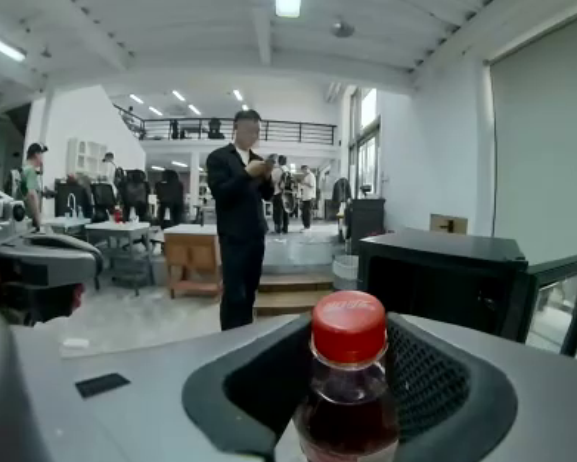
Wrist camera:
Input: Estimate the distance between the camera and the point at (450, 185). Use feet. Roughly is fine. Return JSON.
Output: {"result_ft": 6}
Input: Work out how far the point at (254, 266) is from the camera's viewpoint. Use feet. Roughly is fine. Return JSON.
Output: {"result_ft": 5}
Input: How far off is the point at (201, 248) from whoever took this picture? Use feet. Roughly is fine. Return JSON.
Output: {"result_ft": 8}
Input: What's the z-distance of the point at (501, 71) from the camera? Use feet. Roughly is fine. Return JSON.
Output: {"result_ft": 4}
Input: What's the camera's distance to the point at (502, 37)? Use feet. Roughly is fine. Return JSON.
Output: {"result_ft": 3}
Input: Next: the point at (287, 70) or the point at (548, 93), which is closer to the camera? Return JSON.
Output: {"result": "point at (548, 93)"}
